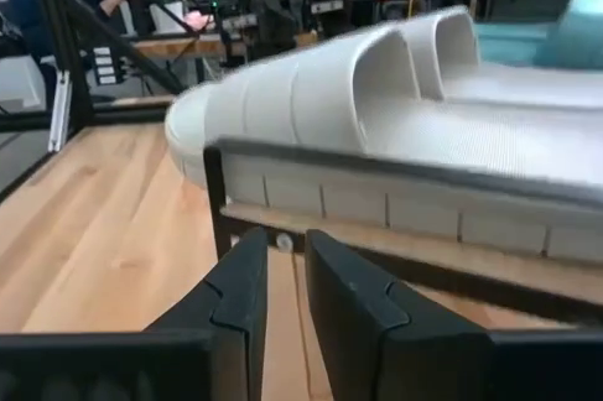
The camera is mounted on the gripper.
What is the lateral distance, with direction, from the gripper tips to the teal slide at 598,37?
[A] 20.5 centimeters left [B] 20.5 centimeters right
[B] 20.5 centimeters right
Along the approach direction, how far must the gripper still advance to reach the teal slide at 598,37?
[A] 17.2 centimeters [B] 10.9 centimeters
[A] 17.2 centimeters
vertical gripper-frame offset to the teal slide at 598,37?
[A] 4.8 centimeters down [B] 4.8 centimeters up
[B] 4.8 centimeters up
